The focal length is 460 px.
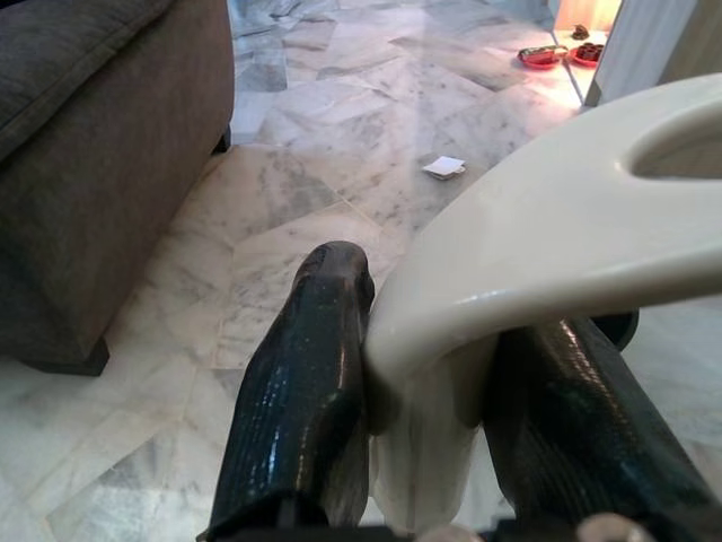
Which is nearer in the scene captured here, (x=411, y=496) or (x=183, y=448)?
(x=411, y=496)

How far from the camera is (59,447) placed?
78.7 centimetres

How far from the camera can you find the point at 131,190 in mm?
826

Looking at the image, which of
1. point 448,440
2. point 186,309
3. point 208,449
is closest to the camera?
point 448,440

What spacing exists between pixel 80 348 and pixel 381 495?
0.838 meters

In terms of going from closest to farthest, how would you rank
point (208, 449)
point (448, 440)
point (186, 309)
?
point (448, 440) → point (208, 449) → point (186, 309)

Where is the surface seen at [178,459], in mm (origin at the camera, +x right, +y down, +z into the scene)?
(-307, 325, 767)

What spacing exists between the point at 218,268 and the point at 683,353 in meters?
0.985

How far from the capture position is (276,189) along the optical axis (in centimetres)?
124.7

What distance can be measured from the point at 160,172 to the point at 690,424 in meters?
1.101

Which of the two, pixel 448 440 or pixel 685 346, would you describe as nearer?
pixel 448 440

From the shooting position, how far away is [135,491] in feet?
2.407

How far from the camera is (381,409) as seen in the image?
69mm

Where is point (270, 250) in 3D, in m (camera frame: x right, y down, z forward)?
(-0.216, -0.039, 1.087)

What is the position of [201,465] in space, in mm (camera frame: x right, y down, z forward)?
(-266, 332, 757)

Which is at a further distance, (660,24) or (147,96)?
(660,24)

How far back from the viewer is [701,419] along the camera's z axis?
32.04 inches

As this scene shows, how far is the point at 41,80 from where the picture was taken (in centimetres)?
60.8

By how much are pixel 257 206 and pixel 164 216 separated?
0.276 metres

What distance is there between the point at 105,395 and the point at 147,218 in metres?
0.343

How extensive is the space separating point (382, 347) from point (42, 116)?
2.347 ft

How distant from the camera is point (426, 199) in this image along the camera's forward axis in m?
1.205

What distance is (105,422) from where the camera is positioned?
81.3 cm
